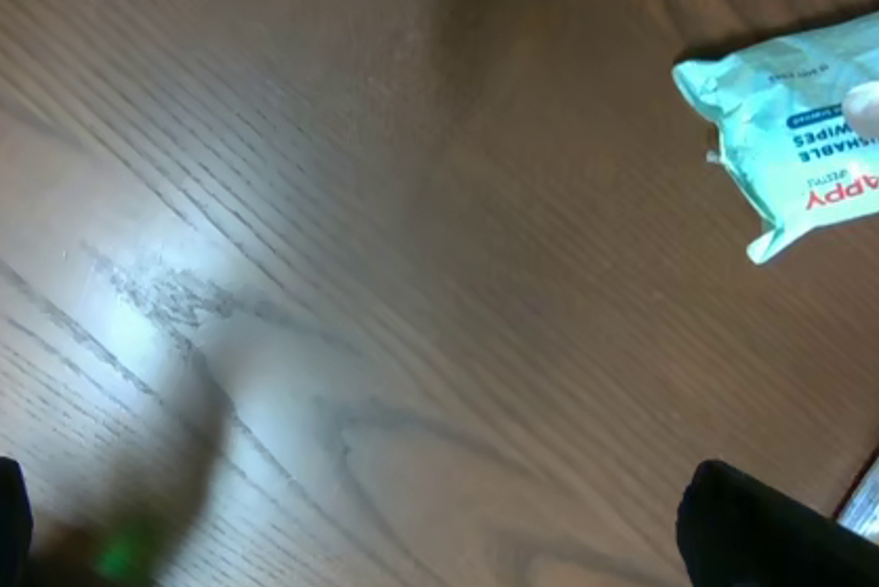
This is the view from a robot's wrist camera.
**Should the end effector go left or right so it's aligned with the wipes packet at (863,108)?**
Right

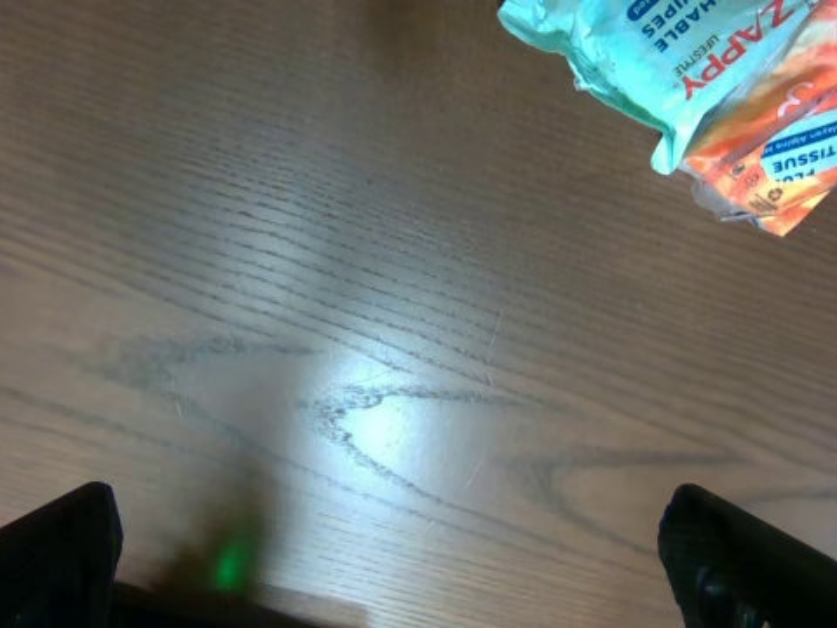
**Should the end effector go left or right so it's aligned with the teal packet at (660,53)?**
Right

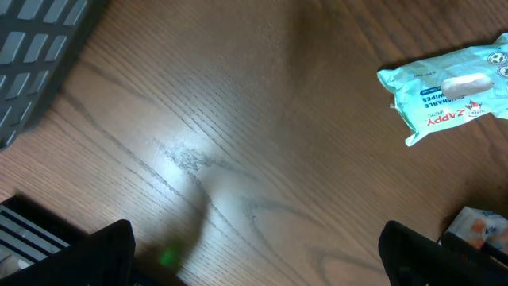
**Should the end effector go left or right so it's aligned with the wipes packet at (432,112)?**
Right

